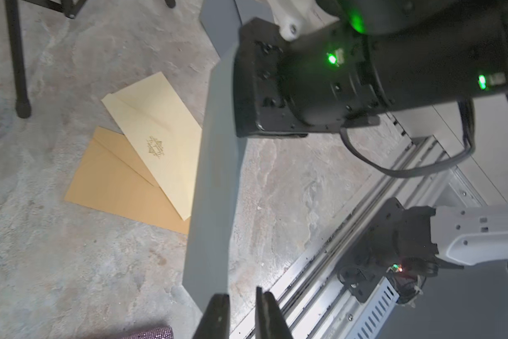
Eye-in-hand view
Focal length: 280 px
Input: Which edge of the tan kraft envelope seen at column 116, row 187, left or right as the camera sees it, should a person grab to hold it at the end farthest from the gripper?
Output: left
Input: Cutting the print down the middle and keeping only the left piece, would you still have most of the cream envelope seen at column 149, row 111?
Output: yes
